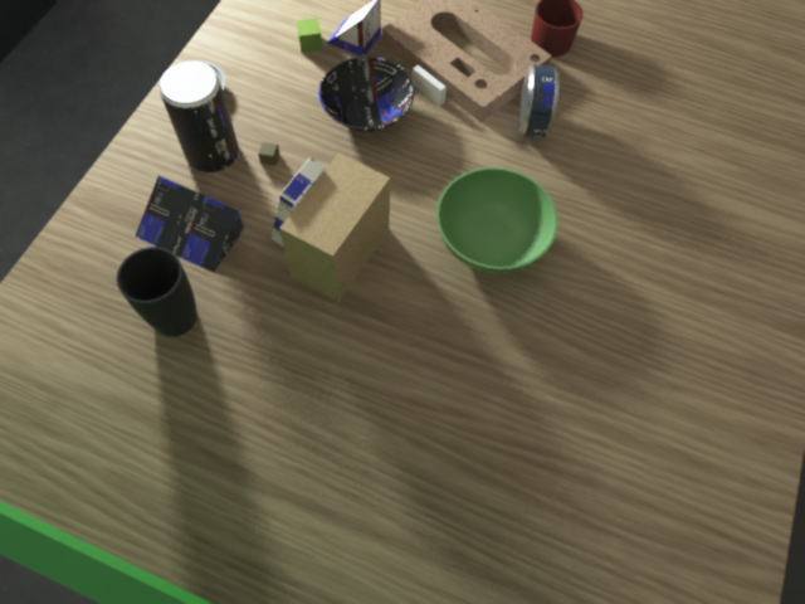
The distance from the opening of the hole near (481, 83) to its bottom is 8 mm.
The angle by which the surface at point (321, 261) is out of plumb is 0 degrees.
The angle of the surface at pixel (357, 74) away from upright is 39 degrees.
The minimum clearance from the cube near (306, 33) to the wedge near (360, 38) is 7 mm.
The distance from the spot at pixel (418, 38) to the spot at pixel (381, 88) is 89 mm.
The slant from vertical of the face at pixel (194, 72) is 90 degrees.
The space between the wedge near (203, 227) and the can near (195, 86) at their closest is 44 mm.
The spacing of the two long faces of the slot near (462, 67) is 17 mm.
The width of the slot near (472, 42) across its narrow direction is 41 mm.
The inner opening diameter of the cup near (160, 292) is 58 mm.
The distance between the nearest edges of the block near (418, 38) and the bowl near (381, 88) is 40 mm.
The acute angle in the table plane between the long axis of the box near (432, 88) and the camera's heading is 46 degrees.
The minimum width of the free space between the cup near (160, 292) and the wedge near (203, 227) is 41 mm.
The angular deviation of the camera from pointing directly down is 27 degrees.
